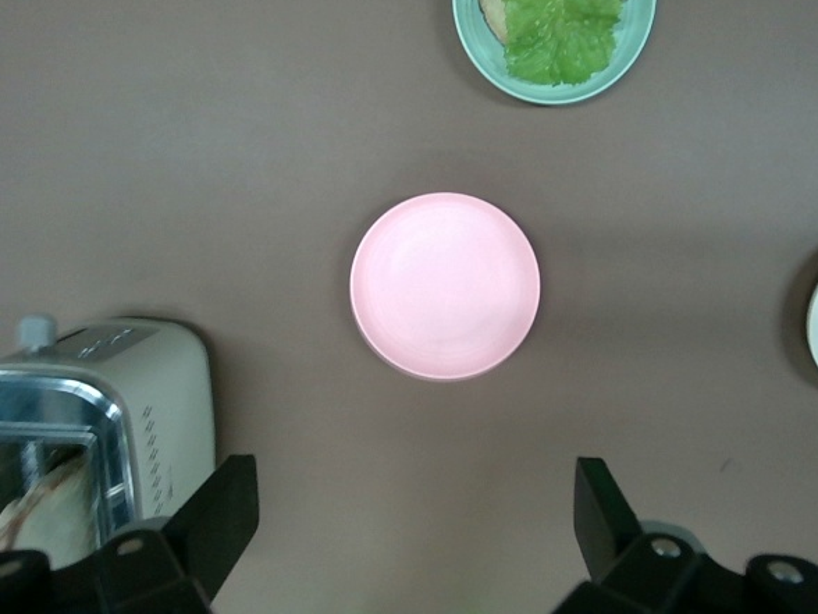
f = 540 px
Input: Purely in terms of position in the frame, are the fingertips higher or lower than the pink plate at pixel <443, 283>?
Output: Lower.
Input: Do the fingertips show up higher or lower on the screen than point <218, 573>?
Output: Higher.
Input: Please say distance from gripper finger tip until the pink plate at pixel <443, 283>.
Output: 16 inches.
